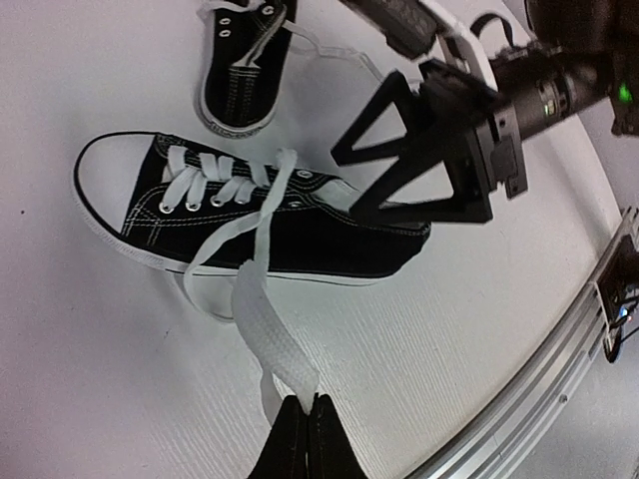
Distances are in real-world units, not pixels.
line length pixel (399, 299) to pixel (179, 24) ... 13.2 inches
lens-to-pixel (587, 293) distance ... 14.7 inches
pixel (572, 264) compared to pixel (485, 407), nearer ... Pixel (485, 407)
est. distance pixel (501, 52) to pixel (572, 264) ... 14.0 inches
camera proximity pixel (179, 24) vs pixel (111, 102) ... Pixel (111, 102)
